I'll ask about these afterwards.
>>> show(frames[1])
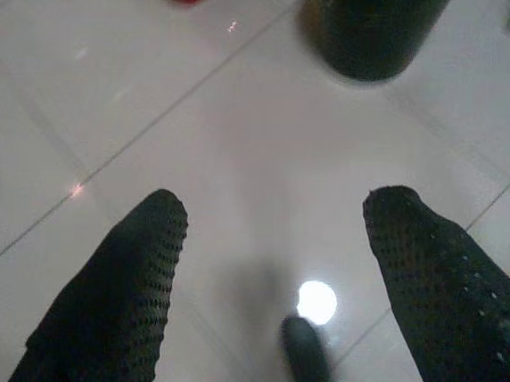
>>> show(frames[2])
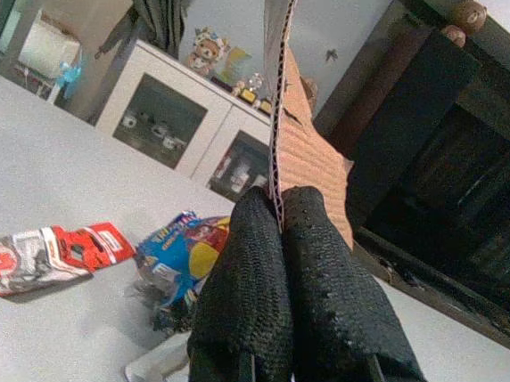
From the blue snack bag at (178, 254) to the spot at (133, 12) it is 1182 millimetres.
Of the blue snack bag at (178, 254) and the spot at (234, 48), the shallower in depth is the blue snack bag at (178, 254).
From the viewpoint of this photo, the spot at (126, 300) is 337 millimetres away.
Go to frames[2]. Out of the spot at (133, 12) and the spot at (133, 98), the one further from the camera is the spot at (133, 12).
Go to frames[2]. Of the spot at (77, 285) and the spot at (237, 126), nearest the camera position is the spot at (77, 285).
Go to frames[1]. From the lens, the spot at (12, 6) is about 850 millimetres away.
